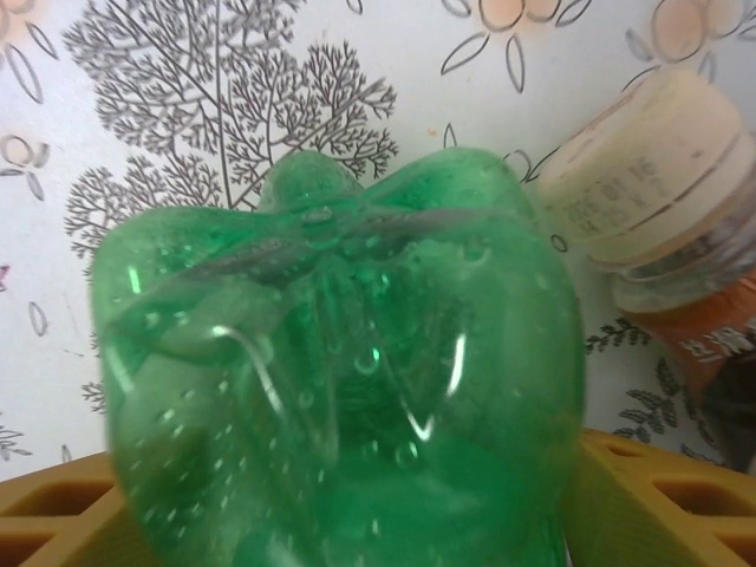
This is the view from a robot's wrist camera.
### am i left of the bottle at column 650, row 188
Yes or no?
yes

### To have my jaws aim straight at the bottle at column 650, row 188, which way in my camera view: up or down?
up

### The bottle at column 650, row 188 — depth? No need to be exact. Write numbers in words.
seventy-two millimetres

